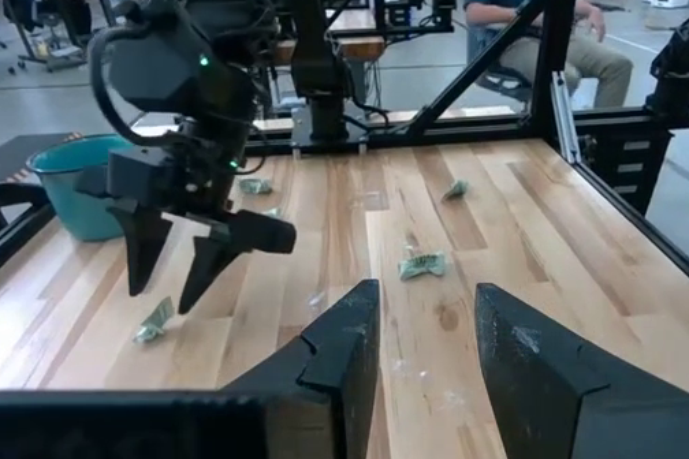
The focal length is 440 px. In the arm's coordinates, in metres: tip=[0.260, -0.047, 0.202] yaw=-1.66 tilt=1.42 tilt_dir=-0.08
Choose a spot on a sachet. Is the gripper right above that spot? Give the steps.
Sachet: at (153, 320)
Spot straight below the gripper: below the image
Error right in the image: about -0.230 m
Error up in the image: about 0.216 m
Image right, in the arm's axes = (cos(yaw), sin(yaw)) = (cos(-1.66), sin(-1.66)) = (-0.089, -0.996)
Image up, in the arm's axes = (-sin(yaw), cos(yaw)) = (0.996, -0.089)
Move = error right * image right + error up * image up = -0.230 * (-0.089, -0.996) + 0.216 * (0.996, -0.089) = (0.236, 0.210) m
Goal = tip + move = (0.260, -0.047) + (0.236, 0.210) = (0.496, 0.163) m
Distance to move = sqrt(0.236^2 + 0.210^2) = 0.316 m
Lined up (within 0.02 m)? 0.316 >= 0.02, so no
